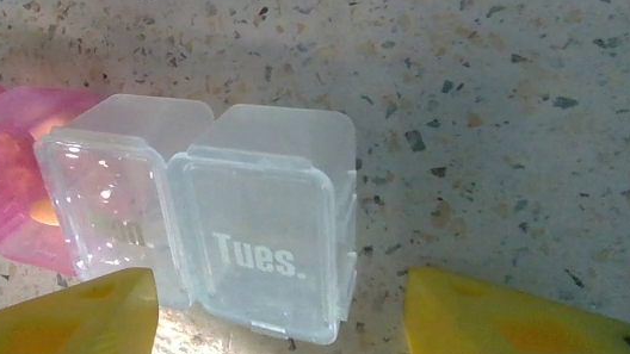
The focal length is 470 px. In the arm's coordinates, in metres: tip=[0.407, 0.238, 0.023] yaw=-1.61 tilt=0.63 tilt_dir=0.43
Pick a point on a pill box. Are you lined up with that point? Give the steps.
Pill box: pixel (187, 196)
Spot straight below the gripper: (279, 291)
Offset right in the picture ≈ -0.011 m
Offset up in the picture ≈ 0.021 m
Picture right, in the arm's axes = (cos(yaw), sin(yaw)) = (cos(-1.61), sin(-1.61)) = (-0.039, -0.999)
Picture up, in the arm's axes = (-sin(yaw), cos(yaw)) = (0.999, -0.039)
Move = offset right * picture right + offset up * picture up = -0.011 * (-0.039, -0.999) + 0.021 * (0.999, -0.039) = (0.021, 0.010) m
New position = tip + move = (0.407, 0.238) + (0.021, 0.010) = (0.428, 0.248) m
Distance to move = sqrt(0.021^2 + 0.010^2) = 0.023 m
Lined up (within 0.02 m)? 0.023 >= 0.02, so no
